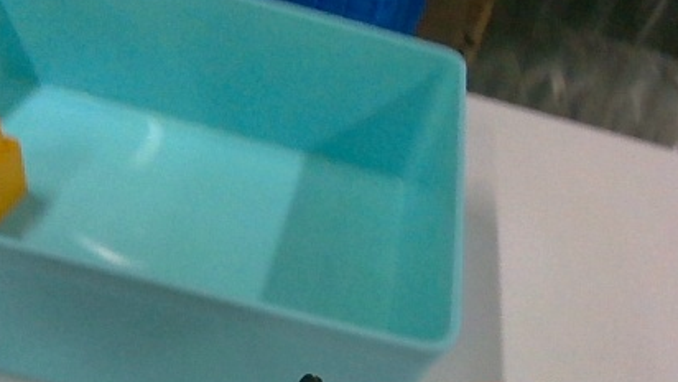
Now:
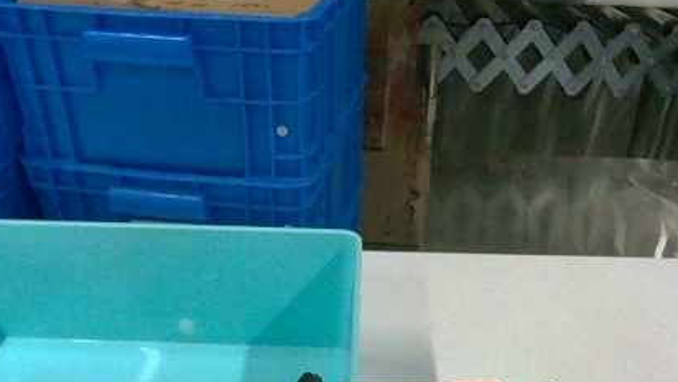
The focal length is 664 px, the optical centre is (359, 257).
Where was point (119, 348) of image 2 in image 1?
[165, 125]
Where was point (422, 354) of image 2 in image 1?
[483, 207]
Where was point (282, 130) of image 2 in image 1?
out of view
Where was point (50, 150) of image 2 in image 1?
out of view
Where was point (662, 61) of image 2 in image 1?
out of view
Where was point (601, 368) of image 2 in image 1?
[659, 263]
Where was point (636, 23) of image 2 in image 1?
out of view
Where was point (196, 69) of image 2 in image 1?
out of view
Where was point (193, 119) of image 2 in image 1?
out of view
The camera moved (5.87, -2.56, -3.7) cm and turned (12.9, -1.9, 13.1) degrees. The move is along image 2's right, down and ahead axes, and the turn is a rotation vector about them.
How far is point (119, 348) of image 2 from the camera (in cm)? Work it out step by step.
Match in image 1: (165, 125)
Lens distortion: small
With the camera's turn undone = (165, 125) rotated by (-12.9, 1.9, -13.1) degrees = (183, 319)
Disparity in x = 183 - 119 = 64 px
Pixels from centre = 183 - 359 = -176 px
Depth = (focal length * move right - pixels from centre * move ahead) / disparity = (664 * 5.87 - (-176) * (-3.7)) / 64 = (3897.68 - 651.2) / 64 = 3246.48 / 64 = 50.7 cm
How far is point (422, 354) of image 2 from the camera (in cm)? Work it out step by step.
Match in image 1: (483, 207)
Lens distortion: small
With the camera's turn undone = (483, 207) rotated by (-12.9, 1.9, -13.1) degrees = (509, 326)
Disparity in x = 509 - 422 = 87 px
Pixels from centre = 509 - 359 = 150 px
Depth = (focal length * move right - pixels from centre * move ahead) / disparity = (664 * 5.87 - 150 * (-3.7)) / 87 = (3897.68 - (-555)) / 87 = 4452.68 / 87 = 51.2 cm
